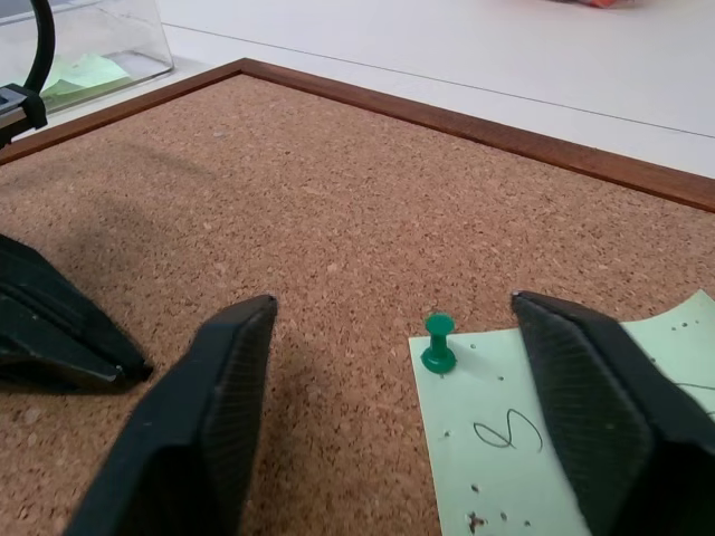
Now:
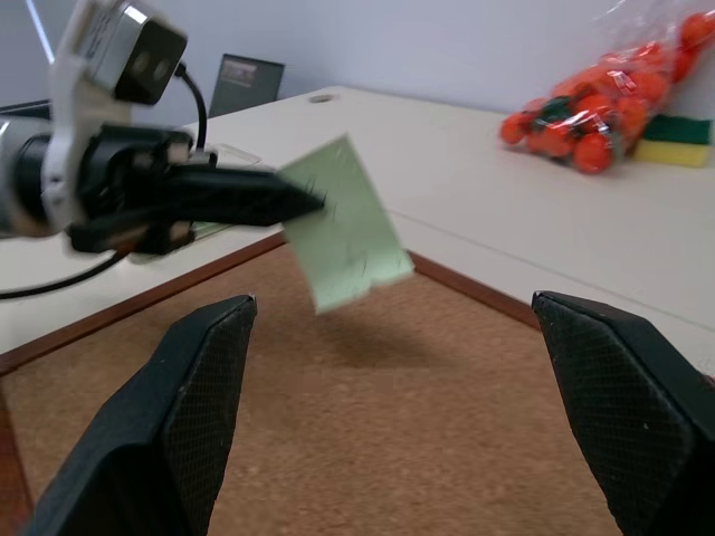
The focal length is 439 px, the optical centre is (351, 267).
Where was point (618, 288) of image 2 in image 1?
[658, 116]
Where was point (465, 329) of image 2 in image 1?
[443, 172]
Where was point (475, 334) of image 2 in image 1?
[458, 177]
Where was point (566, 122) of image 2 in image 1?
out of view
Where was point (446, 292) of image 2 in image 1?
[413, 129]
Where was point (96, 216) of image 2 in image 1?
out of view
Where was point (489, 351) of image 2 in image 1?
[482, 196]
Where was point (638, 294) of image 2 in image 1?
[689, 120]
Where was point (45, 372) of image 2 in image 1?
out of view
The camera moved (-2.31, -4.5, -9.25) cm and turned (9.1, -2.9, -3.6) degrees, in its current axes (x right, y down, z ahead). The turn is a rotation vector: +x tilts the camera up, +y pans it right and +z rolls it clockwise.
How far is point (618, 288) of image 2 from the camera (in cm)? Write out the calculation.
In image 1: (658, 116)
Lens distortion: small
With the camera's turn undone = (658, 116) rotated by (-9.1, 2.9, 3.6) degrees = (687, 206)
Shift in y = 206 − 288 = -82 px
Pixels from centre = 206 − 267 = -61 px
Depth = (focal length × move down − pixels from centre × move ahead) ÷ shift = (439 × (-4.5) − (-61) × (-9.25)) ÷ (-82) = (-1975.5 − 564.25) ÷ (-82) = -2539.75 ÷ (-82) = 31.0 cm
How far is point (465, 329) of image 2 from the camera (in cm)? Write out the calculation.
In image 1: (443, 172)
Lens distortion: small
With the camera's turn undone = (443, 172) rotated by (-9.1, 2.9, 3.6) degrees = (468, 249)
Shift in y = 249 − 329 = -80 px
Pixels from centre = 249 − 267 = -18 px
Depth = (focal length × move down − pixels from centre × move ahead) ÷ shift = (439 × (-4.5) − (-18) × (-9.25)) ÷ (-80) = (-1975.5 − 166.5) ÷ (-80) = -2142 ÷ (-80) = 26.8 cm
